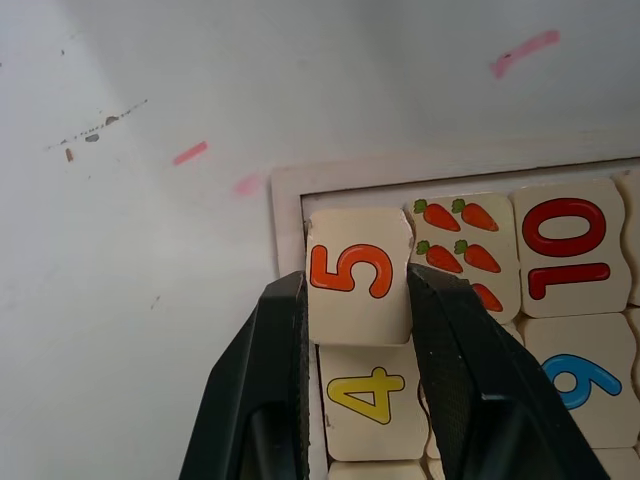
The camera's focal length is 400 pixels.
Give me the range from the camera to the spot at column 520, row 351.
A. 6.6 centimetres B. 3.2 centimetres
A

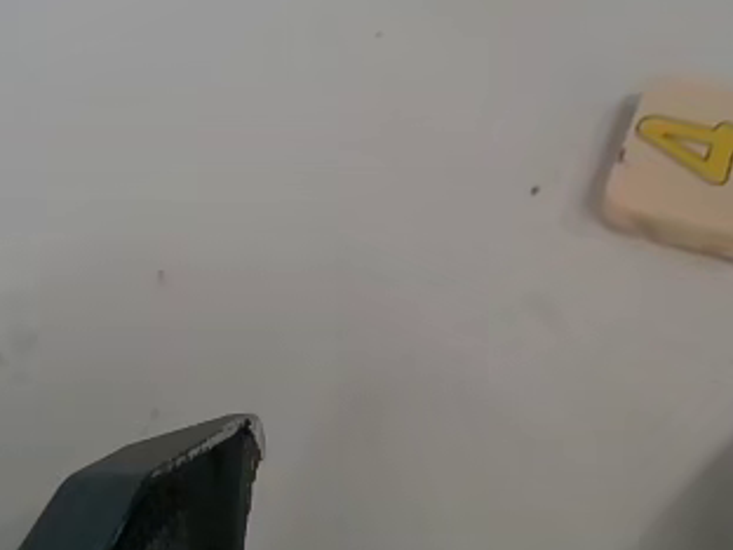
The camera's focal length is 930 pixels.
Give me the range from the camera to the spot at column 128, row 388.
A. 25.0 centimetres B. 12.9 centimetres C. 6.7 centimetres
B

